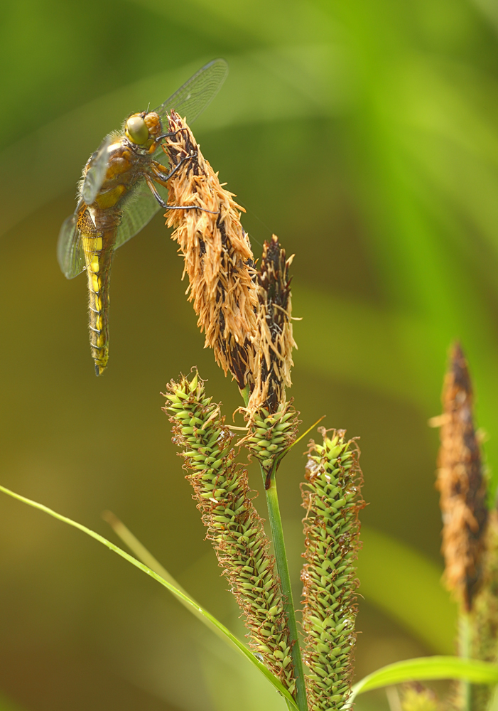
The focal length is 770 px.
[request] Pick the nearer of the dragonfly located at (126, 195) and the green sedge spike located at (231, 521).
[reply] the green sedge spike
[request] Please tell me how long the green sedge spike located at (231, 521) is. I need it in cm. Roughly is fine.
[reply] 5 cm
